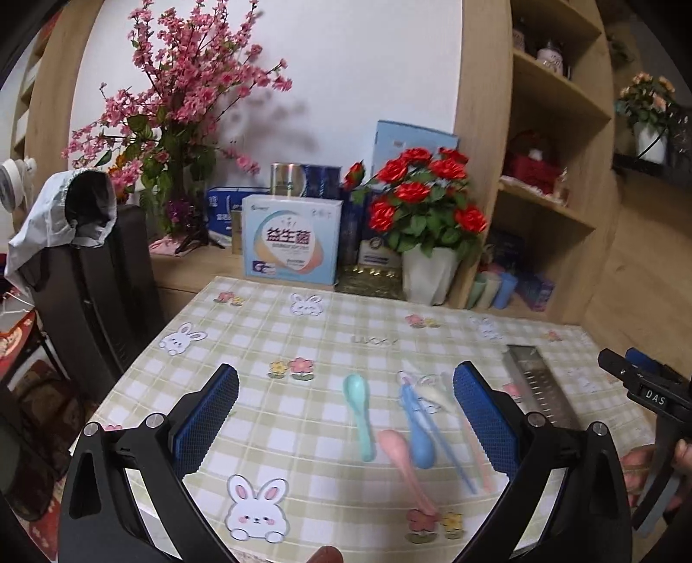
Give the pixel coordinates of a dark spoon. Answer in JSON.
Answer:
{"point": null}
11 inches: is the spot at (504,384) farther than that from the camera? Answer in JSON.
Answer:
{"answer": true}
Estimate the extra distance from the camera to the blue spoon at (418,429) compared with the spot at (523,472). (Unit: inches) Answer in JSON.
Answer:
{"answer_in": 11.4}
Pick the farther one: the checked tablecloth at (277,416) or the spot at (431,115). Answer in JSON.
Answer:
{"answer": "spot at (431,115)"}
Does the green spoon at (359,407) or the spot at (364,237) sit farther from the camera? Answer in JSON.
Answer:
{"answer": "spot at (364,237)"}
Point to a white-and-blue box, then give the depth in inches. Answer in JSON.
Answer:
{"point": [290, 238], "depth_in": 28.1}
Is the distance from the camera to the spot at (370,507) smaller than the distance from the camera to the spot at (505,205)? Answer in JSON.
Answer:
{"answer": true}
